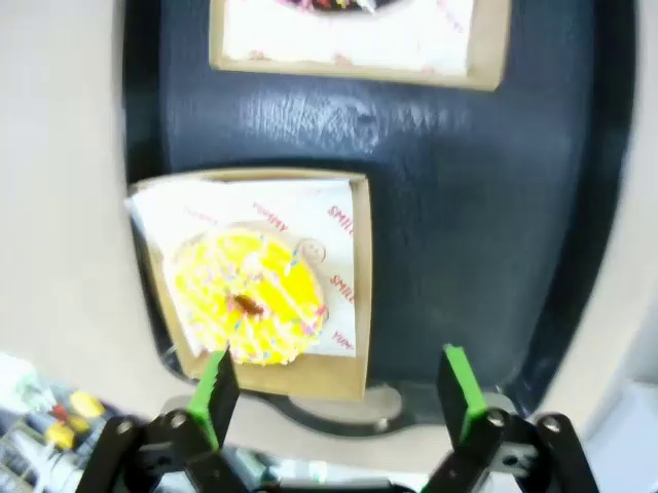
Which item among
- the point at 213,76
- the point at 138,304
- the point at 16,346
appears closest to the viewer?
the point at 213,76

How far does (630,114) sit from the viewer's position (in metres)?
0.140

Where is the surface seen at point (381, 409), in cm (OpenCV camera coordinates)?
(3.9, 11.6, 26.2)

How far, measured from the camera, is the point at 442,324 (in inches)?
9.30

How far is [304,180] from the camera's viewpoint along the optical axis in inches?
7.14

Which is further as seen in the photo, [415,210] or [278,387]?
[278,387]

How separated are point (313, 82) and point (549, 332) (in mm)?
214

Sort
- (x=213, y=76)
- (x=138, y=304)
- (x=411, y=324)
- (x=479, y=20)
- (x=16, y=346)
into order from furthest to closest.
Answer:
(x=16, y=346) > (x=138, y=304) > (x=411, y=324) > (x=213, y=76) > (x=479, y=20)

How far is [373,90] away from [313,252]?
9.2cm

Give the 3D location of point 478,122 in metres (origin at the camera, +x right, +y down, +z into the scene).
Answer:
(0.080, -0.071, 0.182)

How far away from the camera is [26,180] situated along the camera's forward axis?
256 millimetres

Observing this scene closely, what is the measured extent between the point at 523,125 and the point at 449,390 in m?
0.148

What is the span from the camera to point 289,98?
0.192 metres

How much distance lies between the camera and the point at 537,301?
218 millimetres

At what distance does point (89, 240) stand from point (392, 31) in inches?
10.73

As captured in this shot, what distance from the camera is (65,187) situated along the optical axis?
25.1cm

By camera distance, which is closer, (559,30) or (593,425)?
(559,30)

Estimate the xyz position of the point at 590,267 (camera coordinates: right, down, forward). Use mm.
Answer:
(153, 7, 182)

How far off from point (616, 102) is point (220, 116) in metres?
0.225

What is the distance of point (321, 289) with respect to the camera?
8.12 inches

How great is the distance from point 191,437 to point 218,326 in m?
0.141

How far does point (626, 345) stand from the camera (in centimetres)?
22.3

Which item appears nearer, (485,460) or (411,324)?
(485,460)
